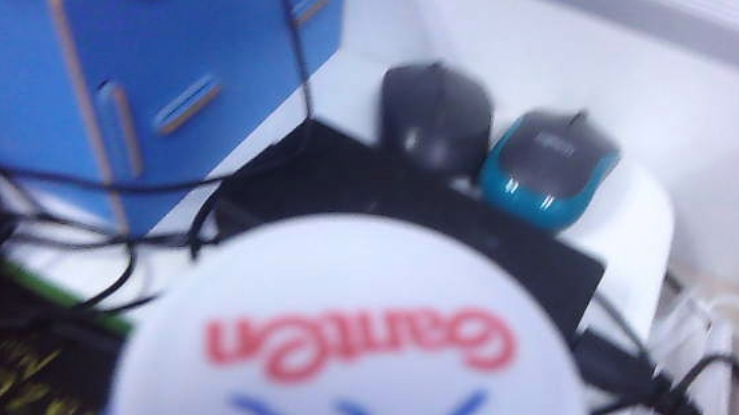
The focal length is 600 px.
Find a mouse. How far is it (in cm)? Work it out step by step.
Pixel: (550, 160)
Opposite edges: (503, 134), (593, 195)
Size in pixels = sqrt((593 - 503)^2 + (195 - 134)^2) = 109 px
True size ≈ 5.5 cm
Depth = focal length * true size / size in pixels = 600 * 5.5 / 109 = 30.3 cm
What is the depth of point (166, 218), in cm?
27.9
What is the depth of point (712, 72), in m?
0.313
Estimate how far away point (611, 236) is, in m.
0.316
